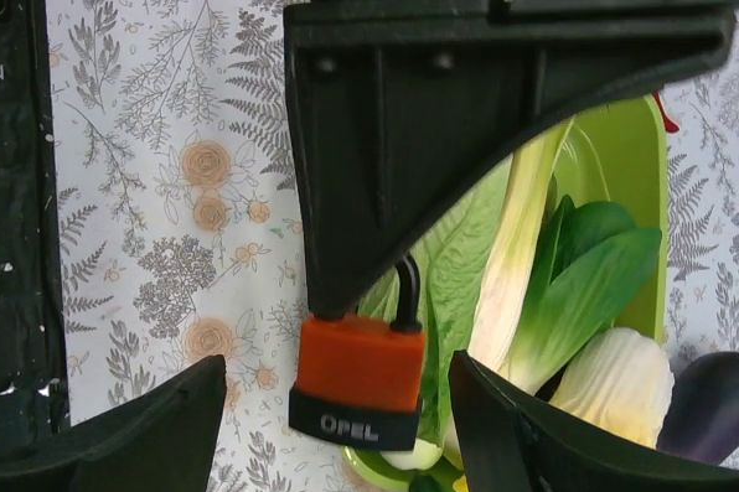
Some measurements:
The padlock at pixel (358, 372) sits 1.2 cm from the gripper's fingertips.
